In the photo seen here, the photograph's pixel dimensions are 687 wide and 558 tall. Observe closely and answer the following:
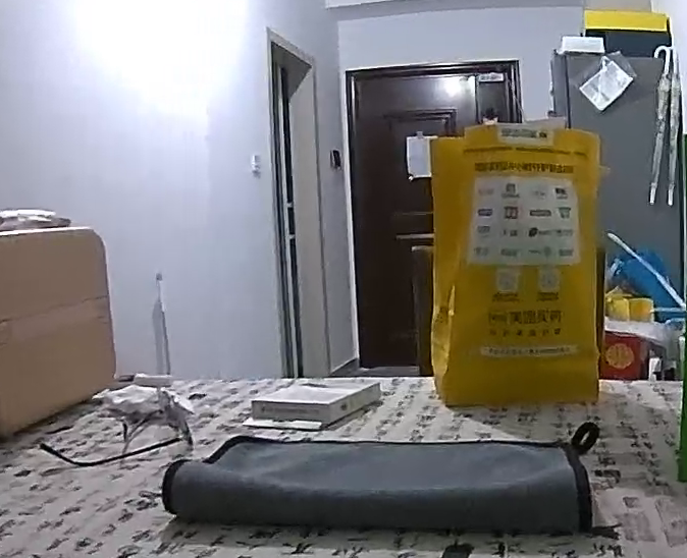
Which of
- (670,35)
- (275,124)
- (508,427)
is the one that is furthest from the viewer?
(275,124)

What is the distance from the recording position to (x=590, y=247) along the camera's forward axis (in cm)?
80.9

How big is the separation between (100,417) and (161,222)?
2487 mm

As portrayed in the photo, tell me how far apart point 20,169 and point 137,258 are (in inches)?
31.14

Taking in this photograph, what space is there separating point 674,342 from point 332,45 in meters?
3.66

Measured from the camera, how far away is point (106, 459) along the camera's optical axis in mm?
679

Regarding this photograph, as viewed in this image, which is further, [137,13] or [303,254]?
[303,254]

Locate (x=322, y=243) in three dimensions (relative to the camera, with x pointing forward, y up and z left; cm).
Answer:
(485.5, 22.8, 13.3)

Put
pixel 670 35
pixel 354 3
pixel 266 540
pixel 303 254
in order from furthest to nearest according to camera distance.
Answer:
pixel 354 3 > pixel 303 254 > pixel 670 35 > pixel 266 540

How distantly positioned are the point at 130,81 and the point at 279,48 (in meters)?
1.16

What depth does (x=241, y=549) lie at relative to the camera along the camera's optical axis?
0.45 m

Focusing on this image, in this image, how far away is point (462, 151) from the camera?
2.655 ft

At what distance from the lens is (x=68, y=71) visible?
334.9 centimetres

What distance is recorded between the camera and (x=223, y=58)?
11.249ft

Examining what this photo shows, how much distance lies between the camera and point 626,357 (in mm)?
2168

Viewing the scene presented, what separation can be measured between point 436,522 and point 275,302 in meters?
3.54

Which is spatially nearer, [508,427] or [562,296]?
[508,427]

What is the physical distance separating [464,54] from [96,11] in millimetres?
2606

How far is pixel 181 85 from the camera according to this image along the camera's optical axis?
3243mm

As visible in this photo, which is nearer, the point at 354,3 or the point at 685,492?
the point at 685,492

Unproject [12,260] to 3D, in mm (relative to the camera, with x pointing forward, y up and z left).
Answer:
(801, 37, 370)

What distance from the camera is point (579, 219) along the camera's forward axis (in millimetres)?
792

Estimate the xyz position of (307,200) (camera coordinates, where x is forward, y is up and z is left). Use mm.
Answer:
(4688, 495, 223)
